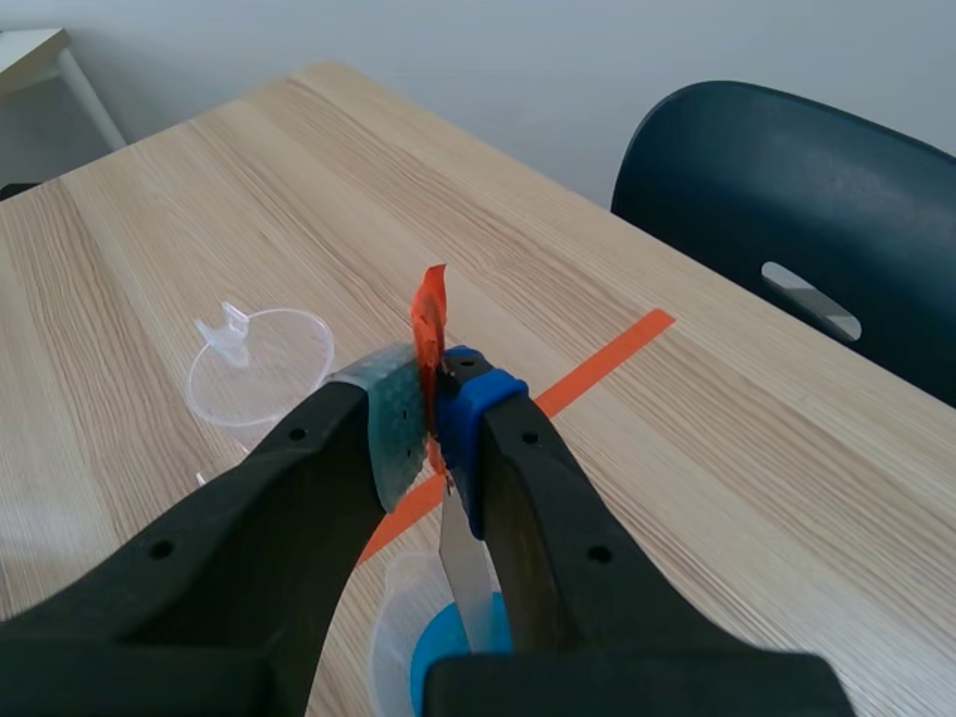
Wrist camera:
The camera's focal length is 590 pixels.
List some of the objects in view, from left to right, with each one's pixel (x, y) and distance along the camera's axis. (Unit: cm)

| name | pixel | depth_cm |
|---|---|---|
| white table | [27, 57] | 104.3 |
| clear container | [251, 371] | 41.3 |
| clear container | [417, 623] | 33.4 |
| orange tape strip | [423, 498] | 38.3 |
| blue round object | [444, 635] | 30.5 |
| dark blue chair | [844, 223] | 47.8 |

